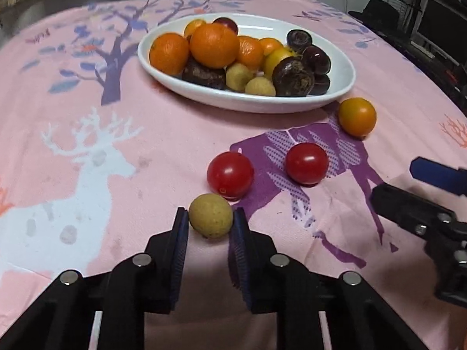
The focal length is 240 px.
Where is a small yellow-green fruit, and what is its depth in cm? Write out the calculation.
Position in the image: (211, 215)
Edges: (198, 231), (224, 199)
Span in pixels = sqrt((224 - 198)^2 + (231 - 199)^2) = 41 px
Actual span: about 2.1 cm
Distance = focal length * actual span / span in pixels = 240 * 2.1 / 41 = 12.3 cm
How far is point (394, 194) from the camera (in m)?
0.097
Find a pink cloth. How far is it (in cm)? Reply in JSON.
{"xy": [56, 210], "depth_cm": 14.5}
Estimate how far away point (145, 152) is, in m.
0.182
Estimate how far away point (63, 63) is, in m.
0.288
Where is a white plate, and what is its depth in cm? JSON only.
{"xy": [254, 26], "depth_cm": 33.4}
